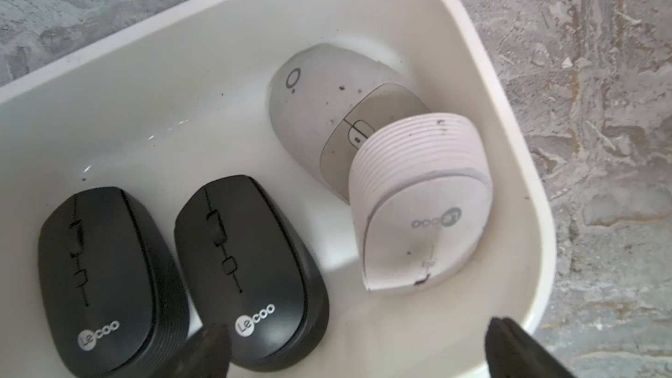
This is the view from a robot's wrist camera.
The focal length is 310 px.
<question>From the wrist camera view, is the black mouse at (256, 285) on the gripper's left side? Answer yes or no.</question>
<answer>yes</answer>
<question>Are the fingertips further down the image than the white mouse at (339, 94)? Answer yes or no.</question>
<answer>Yes.</answer>
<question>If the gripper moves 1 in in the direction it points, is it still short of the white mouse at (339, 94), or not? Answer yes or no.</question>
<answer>yes</answer>
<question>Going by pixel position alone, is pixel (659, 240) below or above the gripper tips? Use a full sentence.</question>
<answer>In the photo, pixel (659, 240) is above the gripper tips.</answer>
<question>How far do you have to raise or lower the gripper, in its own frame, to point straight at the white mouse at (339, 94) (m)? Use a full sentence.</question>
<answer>For the arm to point straight at the white mouse at (339, 94), its up/down shift in the end effector's frame is 0.046 m up.</answer>
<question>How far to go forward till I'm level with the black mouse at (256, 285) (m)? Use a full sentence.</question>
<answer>Only counting the approach direction, the black mouse at (256, 285) is forward of the fingertip plane by 0.043 m.</answer>
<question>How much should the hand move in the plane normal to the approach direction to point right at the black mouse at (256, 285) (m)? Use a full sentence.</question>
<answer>The in-plane displacement from the gripper axis to the black mouse at (256, 285) amounts to 0.048 m left and 0.031 m down.</answer>
